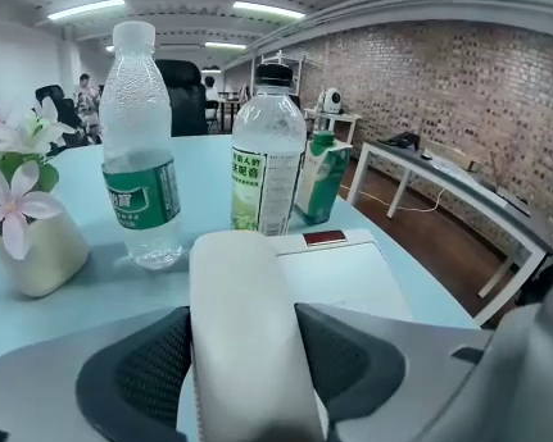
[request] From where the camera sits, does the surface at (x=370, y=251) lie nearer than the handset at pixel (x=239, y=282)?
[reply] No
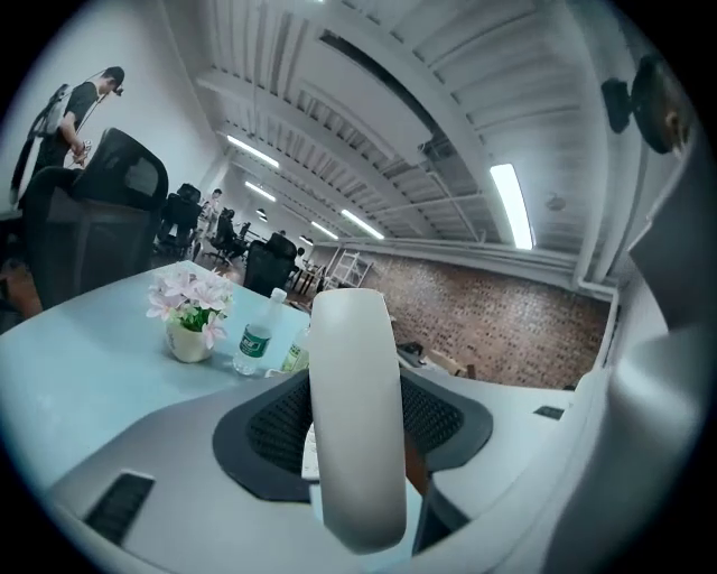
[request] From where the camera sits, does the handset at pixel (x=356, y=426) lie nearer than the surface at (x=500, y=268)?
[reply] Yes
